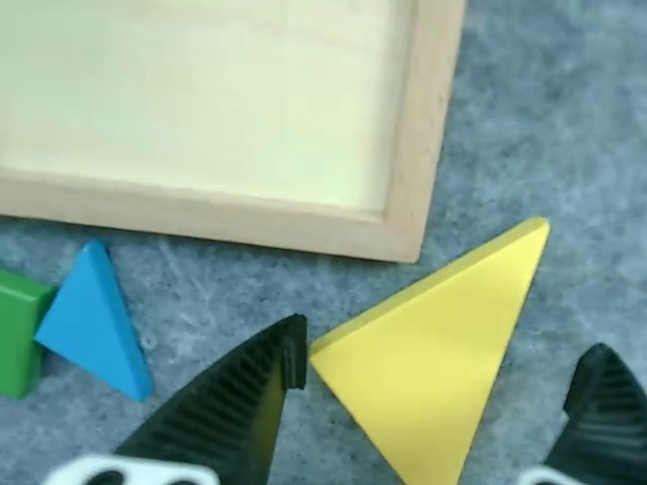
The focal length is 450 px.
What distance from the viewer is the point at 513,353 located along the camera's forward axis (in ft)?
0.410

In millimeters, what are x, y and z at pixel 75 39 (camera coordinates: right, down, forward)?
(-59, -46, 104)

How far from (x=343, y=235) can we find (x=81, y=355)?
8.0 centimetres

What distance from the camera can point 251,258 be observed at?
4.77 inches

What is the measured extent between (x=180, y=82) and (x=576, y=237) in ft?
0.334

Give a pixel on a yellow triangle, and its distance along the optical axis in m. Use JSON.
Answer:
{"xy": [435, 354], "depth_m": 0.118}

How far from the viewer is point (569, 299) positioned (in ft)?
0.388

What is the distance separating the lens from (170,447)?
80 mm

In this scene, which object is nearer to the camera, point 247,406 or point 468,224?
point 247,406

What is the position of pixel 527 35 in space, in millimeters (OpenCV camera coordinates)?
(41, -44, 98)

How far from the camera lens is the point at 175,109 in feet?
0.354

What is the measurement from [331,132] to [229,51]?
0.094 feet

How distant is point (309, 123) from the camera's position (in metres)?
0.106

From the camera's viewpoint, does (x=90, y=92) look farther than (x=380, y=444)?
No

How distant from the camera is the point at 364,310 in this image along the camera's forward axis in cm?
12.4

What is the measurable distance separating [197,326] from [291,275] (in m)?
0.032

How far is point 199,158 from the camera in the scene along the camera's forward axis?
4.38 inches

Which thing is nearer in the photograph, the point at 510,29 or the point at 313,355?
the point at 510,29
